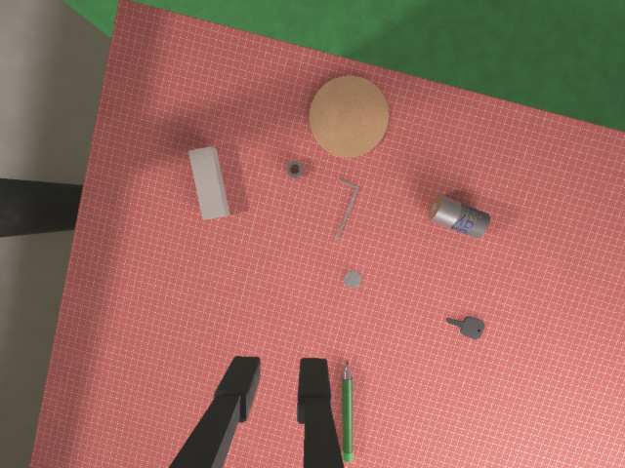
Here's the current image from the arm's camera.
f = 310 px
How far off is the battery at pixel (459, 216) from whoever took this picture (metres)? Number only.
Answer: 0.36
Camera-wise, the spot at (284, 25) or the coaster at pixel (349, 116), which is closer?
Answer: coaster at pixel (349, 116)
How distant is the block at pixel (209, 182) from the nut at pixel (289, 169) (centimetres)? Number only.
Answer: 10
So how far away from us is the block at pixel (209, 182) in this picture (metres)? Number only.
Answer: 0.38
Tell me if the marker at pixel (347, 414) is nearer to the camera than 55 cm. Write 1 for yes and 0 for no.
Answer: 1
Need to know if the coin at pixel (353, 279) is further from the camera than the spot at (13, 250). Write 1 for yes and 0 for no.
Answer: 0
